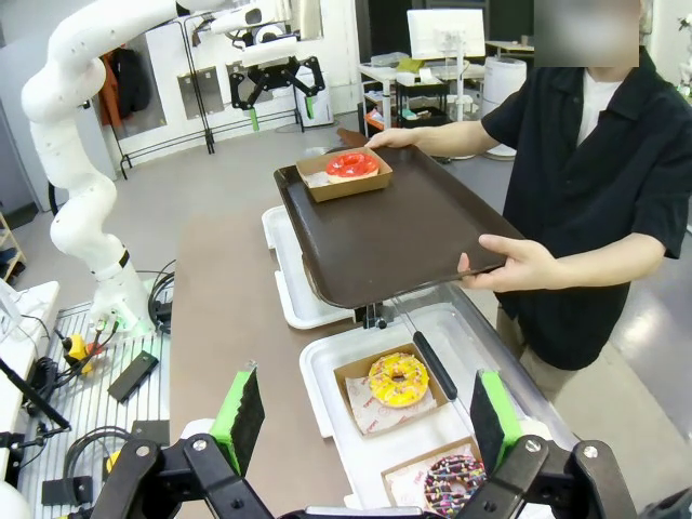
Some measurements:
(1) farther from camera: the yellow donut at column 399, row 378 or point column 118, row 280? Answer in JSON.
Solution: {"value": "point column 118, row 280"}
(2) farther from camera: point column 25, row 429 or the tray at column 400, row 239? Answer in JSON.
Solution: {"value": "point column 25, row 429"}
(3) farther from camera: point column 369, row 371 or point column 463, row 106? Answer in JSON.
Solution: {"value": "point column 463, row 106"}
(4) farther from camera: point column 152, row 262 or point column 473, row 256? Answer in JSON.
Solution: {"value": "point column 152, row 262"}
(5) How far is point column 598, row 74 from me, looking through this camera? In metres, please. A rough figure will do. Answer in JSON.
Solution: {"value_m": 0.47}
